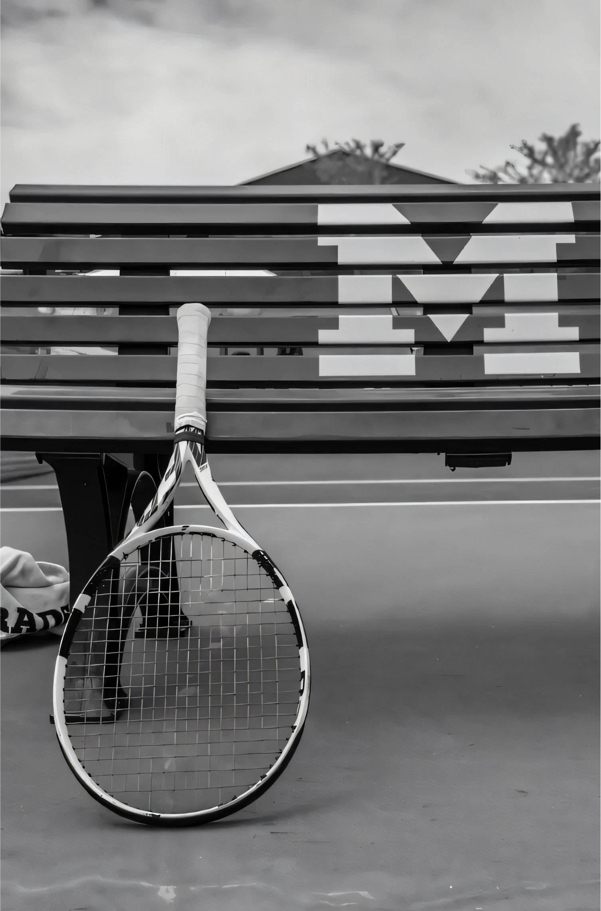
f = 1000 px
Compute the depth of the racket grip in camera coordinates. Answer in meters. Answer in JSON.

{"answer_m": 1.33}

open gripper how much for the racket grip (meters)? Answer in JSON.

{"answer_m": 0.04}

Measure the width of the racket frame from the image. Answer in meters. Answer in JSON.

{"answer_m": 0.28}

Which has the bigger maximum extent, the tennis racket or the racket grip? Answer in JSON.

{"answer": "tennis racket"}

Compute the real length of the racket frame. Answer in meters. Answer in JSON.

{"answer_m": 0.46}

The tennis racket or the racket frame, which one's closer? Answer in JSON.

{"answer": "racket frame"}

